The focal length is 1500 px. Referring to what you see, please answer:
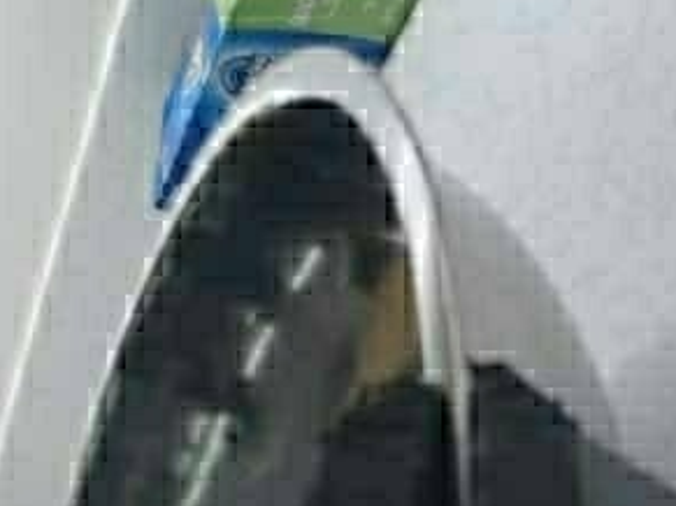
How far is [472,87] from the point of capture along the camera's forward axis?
46.1cm

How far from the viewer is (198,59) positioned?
0.638 m

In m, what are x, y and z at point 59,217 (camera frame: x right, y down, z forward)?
(-0.152, -0.019, 0.848)

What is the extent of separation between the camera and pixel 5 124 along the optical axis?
78.8 centimetres

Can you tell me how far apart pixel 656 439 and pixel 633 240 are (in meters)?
0.053

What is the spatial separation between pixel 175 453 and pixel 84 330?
2.080 feet

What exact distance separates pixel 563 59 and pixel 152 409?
0.486 ft

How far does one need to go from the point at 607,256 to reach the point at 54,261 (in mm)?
599

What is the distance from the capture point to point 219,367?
11.24 inches

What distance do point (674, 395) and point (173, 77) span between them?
494 mm

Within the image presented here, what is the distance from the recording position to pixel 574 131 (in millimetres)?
360

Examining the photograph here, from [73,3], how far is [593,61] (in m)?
0.404

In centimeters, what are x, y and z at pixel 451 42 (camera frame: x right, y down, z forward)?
(3.8, -6.9, 50.1)

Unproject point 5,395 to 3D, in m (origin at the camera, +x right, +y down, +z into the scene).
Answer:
(-0.216, 0.094, 1.007)

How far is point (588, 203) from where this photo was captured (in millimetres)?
339

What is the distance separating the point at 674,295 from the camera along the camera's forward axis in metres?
0.280

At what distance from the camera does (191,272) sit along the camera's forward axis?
278mm

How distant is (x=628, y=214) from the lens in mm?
314
